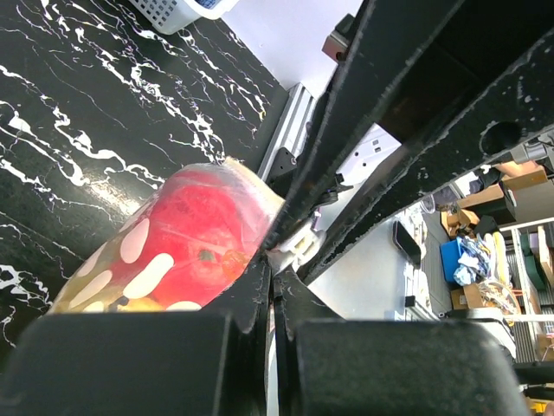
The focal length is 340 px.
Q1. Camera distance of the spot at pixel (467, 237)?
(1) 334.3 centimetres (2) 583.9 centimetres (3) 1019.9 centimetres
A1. (1) 334.3 centimetres

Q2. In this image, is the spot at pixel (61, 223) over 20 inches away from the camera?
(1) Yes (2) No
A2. (2) No

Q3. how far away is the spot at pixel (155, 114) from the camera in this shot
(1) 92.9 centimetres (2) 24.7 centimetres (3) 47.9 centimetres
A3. (3) 47.9 centimetres

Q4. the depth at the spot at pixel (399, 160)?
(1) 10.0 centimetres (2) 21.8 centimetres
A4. (1) 10.0 centimetres

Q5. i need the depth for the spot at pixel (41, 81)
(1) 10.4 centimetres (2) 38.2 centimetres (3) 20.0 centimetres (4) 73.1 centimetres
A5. (2) 38.2 centimetres

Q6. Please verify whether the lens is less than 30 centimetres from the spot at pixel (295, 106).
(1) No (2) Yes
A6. (1) No

